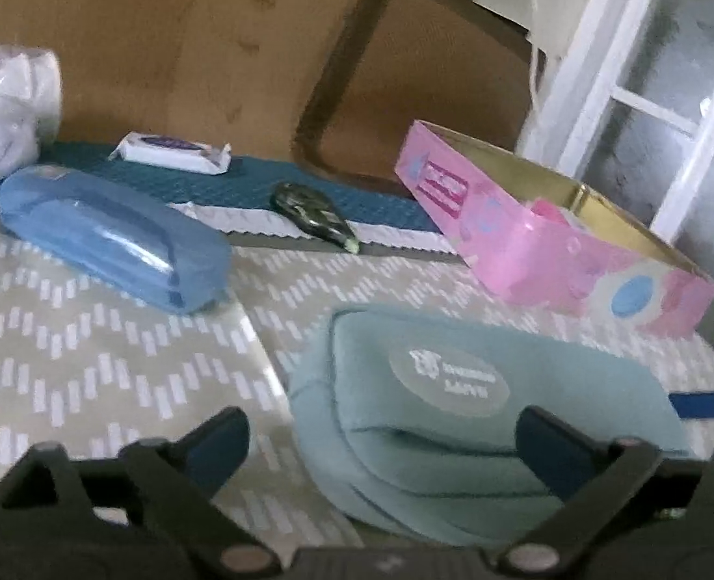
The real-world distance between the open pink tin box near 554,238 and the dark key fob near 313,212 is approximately 17.6 centimeters.
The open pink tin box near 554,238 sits 33.0 centimeters from the camera.
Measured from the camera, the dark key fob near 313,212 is 34.7 centimeters away.
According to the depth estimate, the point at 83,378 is 15.9 centimeters from the camera.
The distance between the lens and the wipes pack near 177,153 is 37.9 centimeters.
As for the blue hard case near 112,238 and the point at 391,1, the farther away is the point at 391,1.
